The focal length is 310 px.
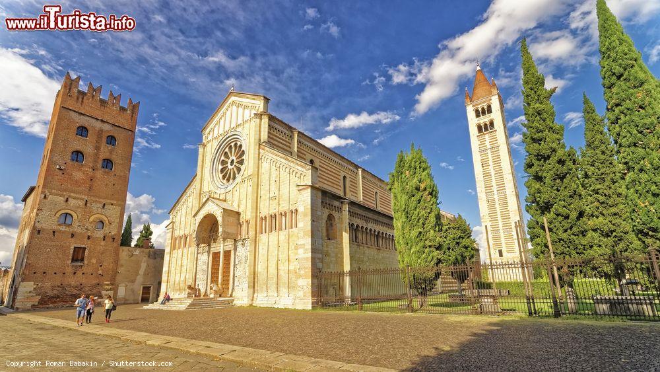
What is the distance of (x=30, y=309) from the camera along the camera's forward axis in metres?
23.6

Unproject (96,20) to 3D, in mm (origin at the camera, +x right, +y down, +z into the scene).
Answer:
(-10137, -7149, 13641)

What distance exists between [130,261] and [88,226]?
4.82 m

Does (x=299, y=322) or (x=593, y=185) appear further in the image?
(x=593, y=185)

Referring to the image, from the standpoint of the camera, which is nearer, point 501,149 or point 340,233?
point 340,233

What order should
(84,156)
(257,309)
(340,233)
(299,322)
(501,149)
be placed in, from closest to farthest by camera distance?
(299,322), (257,309), (340,233), (84,156), (501,149)

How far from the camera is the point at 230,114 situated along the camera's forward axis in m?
26.7

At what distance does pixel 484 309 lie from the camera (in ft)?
46.3

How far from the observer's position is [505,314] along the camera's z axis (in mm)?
12984

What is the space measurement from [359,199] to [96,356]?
86.5 ft

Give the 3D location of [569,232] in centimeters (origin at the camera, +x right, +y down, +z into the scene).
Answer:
(1062, 205, 1398)

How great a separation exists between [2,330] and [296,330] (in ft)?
41.2

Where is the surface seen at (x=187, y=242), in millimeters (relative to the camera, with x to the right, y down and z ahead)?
(-12006, 4769, 26453)

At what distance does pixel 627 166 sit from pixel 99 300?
3575cm

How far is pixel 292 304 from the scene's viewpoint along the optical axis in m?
18.2

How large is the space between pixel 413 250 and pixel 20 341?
16155 mm

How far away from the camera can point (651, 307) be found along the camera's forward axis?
10047mm

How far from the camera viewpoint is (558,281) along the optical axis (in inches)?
534

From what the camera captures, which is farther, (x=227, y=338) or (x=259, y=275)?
(x=259, y=275)

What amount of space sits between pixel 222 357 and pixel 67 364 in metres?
3.16

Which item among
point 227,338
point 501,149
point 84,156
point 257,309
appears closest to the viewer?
point 227,338

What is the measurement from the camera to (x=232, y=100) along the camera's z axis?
2652 cm

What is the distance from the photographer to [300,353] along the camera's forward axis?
22.6 ft
